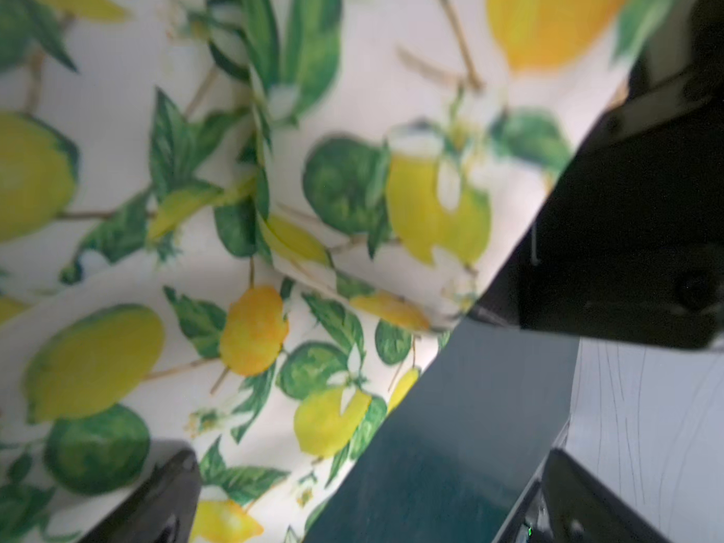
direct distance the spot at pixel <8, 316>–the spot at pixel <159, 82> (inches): 2
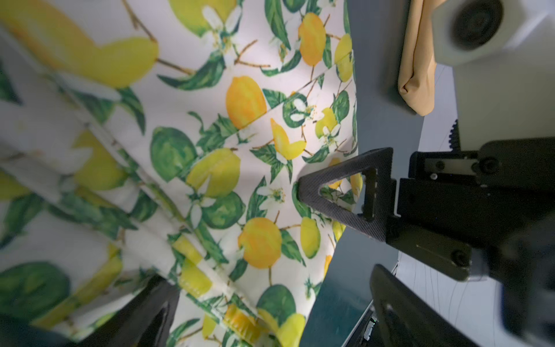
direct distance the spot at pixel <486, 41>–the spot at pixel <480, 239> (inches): 4
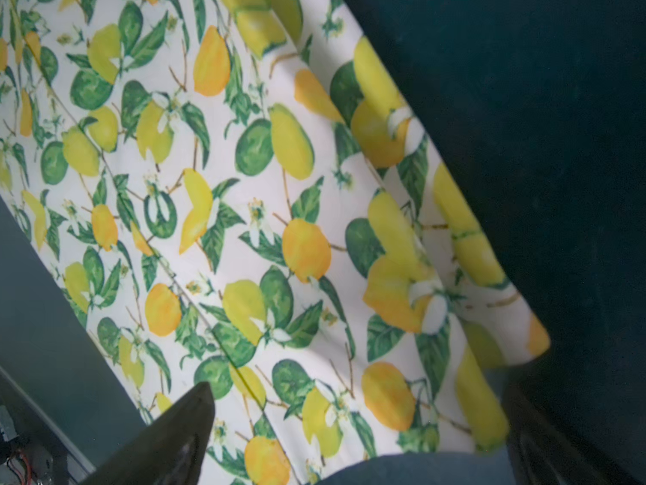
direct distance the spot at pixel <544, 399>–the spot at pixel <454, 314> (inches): 2
